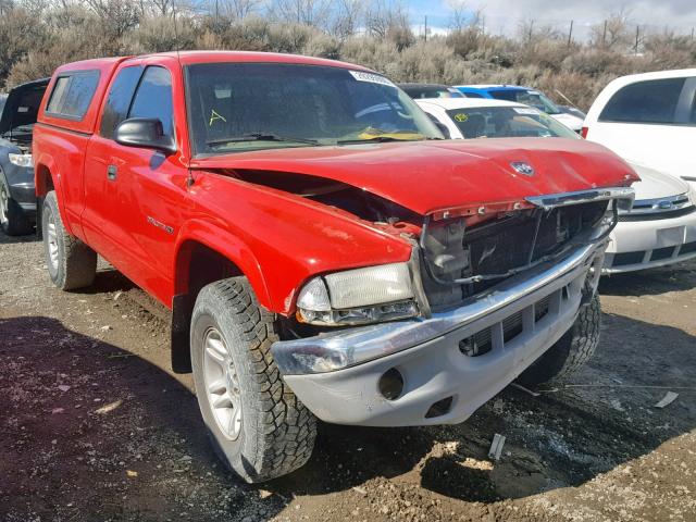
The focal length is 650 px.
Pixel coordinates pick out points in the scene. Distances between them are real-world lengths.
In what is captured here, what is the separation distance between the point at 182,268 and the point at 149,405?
902 millimetres

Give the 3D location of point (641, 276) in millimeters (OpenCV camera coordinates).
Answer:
(2830, 152, 6309)

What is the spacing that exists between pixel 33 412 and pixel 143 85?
200 cm

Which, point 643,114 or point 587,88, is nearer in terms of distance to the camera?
point 643,114

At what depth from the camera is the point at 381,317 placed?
223 centimetres

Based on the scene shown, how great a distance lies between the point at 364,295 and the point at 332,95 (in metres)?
1.93

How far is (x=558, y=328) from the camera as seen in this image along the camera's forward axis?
291 cm

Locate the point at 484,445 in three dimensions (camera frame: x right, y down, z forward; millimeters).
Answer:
(670, 905, 3207)

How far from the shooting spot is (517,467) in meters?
3.04

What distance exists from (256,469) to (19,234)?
6394 mm

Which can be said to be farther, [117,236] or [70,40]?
[70,40]

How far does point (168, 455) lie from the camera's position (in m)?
3.12

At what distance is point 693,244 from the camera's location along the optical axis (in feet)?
19.2

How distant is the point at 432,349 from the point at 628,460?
150cm

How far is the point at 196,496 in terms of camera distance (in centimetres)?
281

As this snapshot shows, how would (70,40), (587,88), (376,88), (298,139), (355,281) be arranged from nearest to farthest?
(355,281)
(298,139)
(376,88)
(70,40)
(587,88)

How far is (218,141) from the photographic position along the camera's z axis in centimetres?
330

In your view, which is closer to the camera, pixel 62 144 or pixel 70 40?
pixel 62 144

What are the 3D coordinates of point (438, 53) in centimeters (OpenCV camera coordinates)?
(371, -845, 2666)

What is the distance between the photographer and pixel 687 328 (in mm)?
4879

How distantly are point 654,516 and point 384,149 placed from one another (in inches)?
75.0

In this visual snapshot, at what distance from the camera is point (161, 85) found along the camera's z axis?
147 inches

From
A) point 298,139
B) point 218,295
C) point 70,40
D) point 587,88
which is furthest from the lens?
point 587,88
